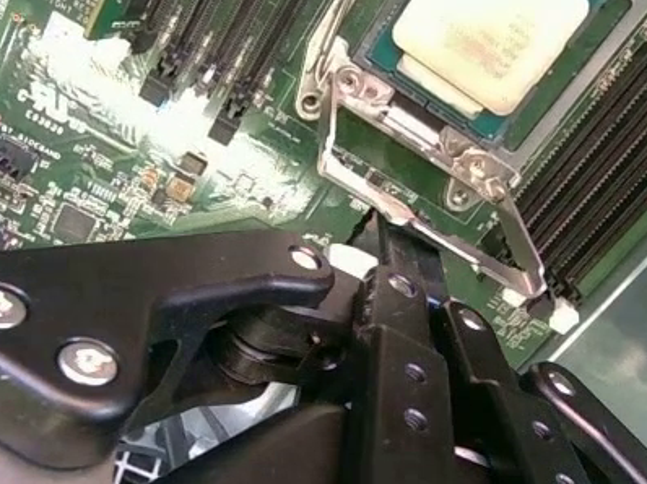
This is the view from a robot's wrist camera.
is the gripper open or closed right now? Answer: the gripper looks closed, or nearly so, near the metal frame.
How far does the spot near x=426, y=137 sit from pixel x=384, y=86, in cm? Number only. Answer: 2.0
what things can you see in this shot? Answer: there's a green circuit board, a chip in a socket, a metal frame, black memory slots and a black robot gripper.
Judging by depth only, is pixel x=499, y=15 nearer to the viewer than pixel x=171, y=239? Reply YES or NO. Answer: NO
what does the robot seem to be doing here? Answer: working on the cpu socket's metal frame
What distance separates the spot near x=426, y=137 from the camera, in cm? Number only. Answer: 19.2
